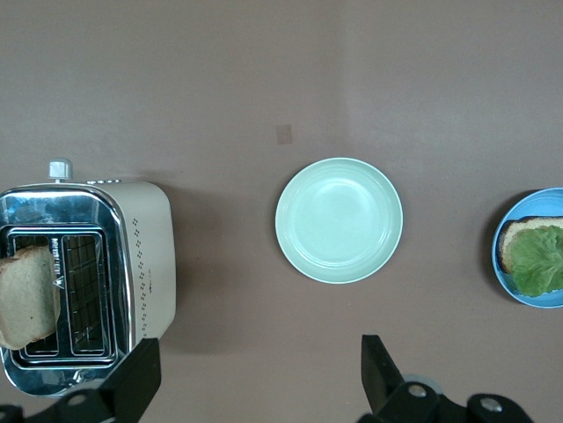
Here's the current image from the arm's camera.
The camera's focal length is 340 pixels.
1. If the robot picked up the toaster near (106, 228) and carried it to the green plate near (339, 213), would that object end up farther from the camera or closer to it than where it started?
farther
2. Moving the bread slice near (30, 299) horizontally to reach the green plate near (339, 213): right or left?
right
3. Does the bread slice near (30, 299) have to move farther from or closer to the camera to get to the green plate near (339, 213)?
farther
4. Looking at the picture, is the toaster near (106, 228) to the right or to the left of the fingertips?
left
